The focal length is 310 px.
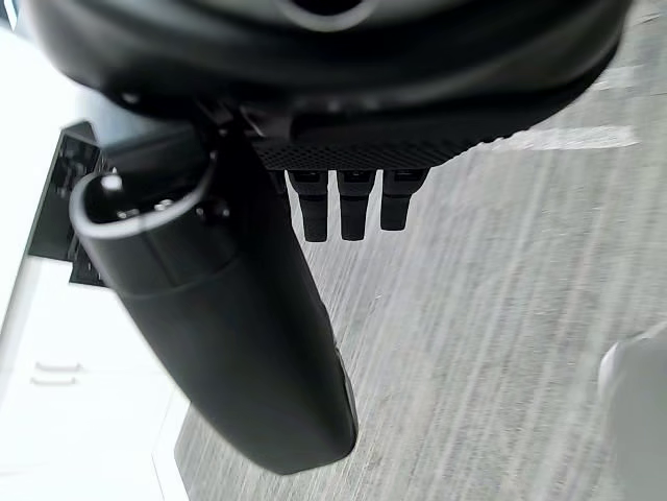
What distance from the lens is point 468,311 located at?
692 millimetres

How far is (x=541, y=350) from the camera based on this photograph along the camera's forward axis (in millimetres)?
577

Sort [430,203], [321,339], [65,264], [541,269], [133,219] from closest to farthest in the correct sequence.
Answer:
[133,219]
[321,339]
[541,269]
[430,203]
[65,264]

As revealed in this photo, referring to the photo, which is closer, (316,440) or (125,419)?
(316,440)

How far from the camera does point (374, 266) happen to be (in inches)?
36.51

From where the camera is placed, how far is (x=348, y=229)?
167 millimetres

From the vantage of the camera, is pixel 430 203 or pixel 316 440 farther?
pixel 430 203

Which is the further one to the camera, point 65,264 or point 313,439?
point 65,264

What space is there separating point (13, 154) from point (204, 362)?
4.357ft

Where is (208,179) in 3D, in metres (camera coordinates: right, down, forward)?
(-0.020, -0.012, 0.049)

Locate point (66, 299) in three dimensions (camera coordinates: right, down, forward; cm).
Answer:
(-93.9, 14.8, 108.1)

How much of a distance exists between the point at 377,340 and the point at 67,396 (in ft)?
3.807

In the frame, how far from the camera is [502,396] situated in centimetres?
60.7

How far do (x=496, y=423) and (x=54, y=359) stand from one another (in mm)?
1384

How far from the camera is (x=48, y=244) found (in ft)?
3.357

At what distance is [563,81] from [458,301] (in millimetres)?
718

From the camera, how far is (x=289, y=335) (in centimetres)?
6.1

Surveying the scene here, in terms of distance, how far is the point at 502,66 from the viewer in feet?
0.151

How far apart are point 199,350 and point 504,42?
68mm

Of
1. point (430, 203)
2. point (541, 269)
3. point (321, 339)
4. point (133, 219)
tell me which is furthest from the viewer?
point (430, 203)

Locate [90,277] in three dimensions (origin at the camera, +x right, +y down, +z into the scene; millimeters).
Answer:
(-880, 75, 1115)

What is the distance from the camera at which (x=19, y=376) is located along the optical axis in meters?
1.031

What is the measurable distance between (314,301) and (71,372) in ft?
4.871
